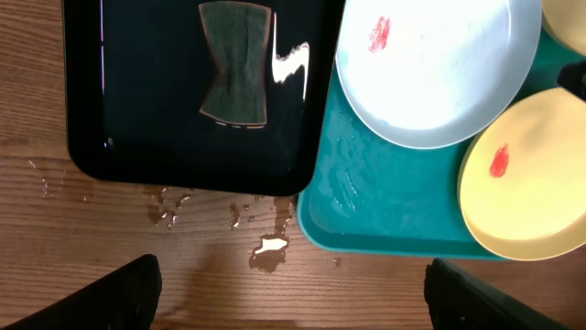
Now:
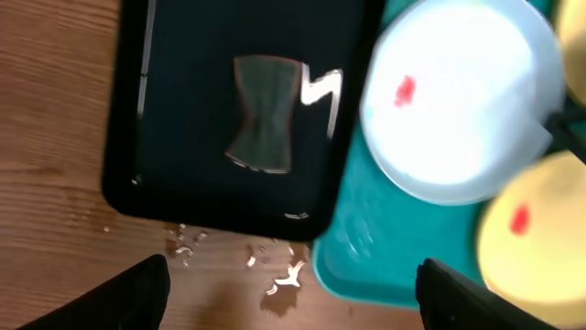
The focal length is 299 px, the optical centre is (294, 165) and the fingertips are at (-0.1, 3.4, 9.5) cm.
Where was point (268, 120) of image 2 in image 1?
[240, 71]
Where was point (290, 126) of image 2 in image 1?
[264, 78]
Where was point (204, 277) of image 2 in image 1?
[191, 240]
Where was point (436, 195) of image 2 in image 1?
[415, 142]
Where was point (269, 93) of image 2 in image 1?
[239, 42]
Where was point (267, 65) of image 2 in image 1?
[235, 10]
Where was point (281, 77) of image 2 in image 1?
[250, 23]
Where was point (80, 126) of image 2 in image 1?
[38, 91]
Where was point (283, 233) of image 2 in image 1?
[266, 189]
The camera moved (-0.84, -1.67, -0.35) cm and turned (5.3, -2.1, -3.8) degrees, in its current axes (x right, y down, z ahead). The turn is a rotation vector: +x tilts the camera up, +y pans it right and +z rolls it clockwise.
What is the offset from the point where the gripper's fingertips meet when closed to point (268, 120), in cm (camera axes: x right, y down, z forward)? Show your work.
In image 1: (240, 71)
Lens distortion: small
Corrected for the turn = (240, 71) rotated by (-5.3, 2.1, 3.8) degrees = (258, 98)
Disparity in y = 98 - 120 = -22 px
Pixels from centre = 98 - 165 = -67 px
Depth = (focal length × move down - pixels from centre × move ahead) / disparity = (299 × (-1.67) - (-67) × (-0.35)) / (-22) = (-499.33 - 23.45) / (-22) = -522.78 / (-22) = 23.8 cm
Right of the camera = (x - centre x) × depth / focal length = (268 - 294) × 23.8 / 299 = -2.1 cm
Down from the camera = (y - centre y) × depth / focal length = (120 - 165) × 23.8 / 299 = -3.6 cm
From the fingertips = (right, down, depth) - fingertips = (-2.1, -3.6, 23.8) - (-0.1, 3.4, 9.5) = (-2.0, -7.0, 14.3) cm
Is that point where the fingertips would close? no
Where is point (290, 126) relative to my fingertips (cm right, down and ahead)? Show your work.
In image 1: (264, 78)
Lens distortion: small
Corrected for the turn = (264, 78) rotated by (-5.3, 2.1, 3.8) degrees = (280, 106)
Disparity in y = 106 - 126 = -20 px
Pixels from centre = 106 - 165 = -59 px
Depth = (focal length × move down - pixels from centre × move ahead) / disparity = (299 × (-1.67) - (-59) × (-0.35)) / (-20) = (-499.33 - 20.65) / (-20) = -519.98 / (-20) = 26.0 cm
Right of the camera = (x - centre x) × depth / focal length = (290 - 294) × 26.0 / 299 = -0.3 cm
Down from the camera = (y - centre y) × depth / focal length = (126 - 165) × 26.0 / 299 = -3.4 cm
From the fingertips = (right, down, depth) - fingertips = (-0.3, -3.4, 26.0) - (-0.1, 3.4, 9.5) = (-0.2, -6.8, 16.5) cm
Is that point where the fingertips would close? no
